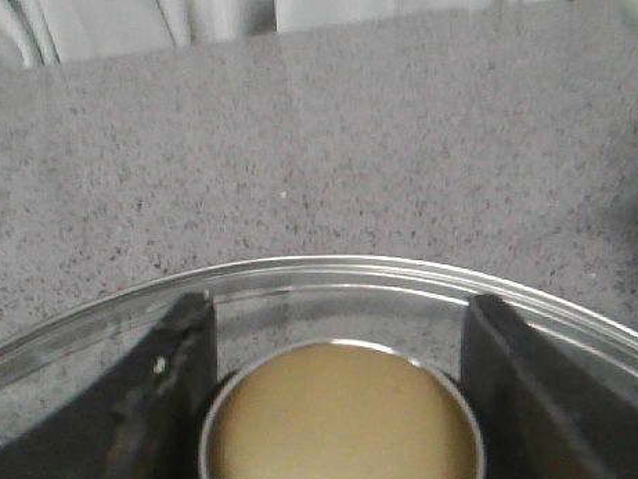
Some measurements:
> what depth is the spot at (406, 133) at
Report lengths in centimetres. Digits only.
36
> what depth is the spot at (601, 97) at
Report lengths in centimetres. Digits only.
37
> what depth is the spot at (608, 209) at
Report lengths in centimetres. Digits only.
29
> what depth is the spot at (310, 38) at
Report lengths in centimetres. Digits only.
47
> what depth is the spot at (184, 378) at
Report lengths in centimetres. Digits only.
10
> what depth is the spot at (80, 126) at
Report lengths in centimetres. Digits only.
39
